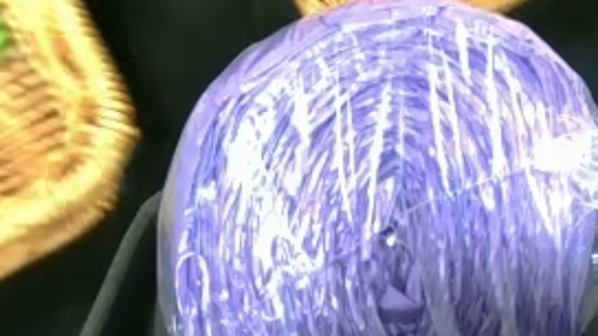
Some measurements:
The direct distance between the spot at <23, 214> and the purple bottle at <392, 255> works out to 13 centimetres.
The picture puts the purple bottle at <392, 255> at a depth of 8 centimetres.
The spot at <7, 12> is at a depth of 24 centimetres.
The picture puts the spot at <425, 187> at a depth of 8 centimetres.
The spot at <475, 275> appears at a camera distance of 8 centimetres.
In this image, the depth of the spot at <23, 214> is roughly 18 centimetres.
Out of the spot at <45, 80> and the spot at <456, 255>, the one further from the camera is the spot at <45, 80>.
